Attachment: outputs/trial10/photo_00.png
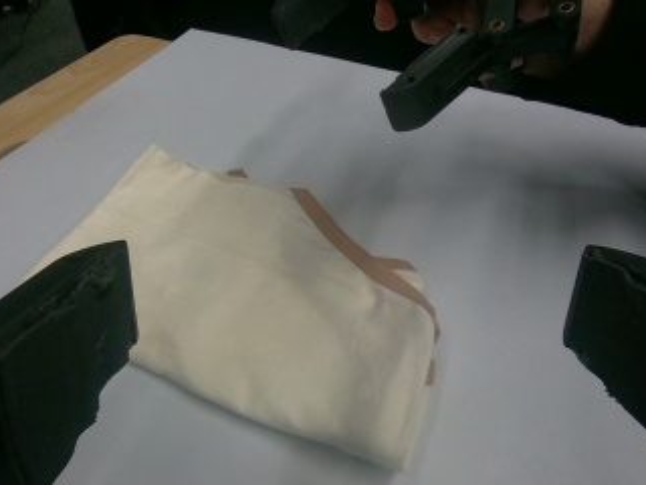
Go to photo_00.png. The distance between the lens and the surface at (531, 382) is 23.2cm.
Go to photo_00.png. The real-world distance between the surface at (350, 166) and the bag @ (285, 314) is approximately 15.3cm.
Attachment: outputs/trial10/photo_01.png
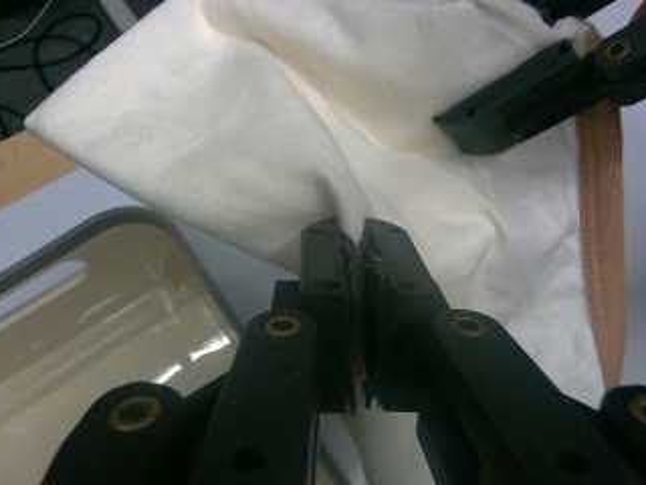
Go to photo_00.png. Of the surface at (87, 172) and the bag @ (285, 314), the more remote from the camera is the surface at (87, 172).
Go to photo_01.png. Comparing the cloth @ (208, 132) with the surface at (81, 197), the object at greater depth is the surface at (81, 197).
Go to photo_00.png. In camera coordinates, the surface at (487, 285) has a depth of 27.5cm.
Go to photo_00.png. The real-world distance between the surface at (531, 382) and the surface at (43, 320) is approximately 23.6cm.
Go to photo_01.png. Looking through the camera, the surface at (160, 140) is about 11.3cm away.
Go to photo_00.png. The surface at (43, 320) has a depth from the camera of 6.1cm.
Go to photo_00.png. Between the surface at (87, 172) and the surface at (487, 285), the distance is 29.3cm.
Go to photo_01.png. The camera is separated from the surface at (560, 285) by 11.9cm.
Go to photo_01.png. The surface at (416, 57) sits 11.2cm from the camera.
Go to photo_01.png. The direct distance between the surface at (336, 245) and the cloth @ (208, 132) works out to 4.8cm.
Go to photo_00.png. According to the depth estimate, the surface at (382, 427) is 18.6cm from the camera.
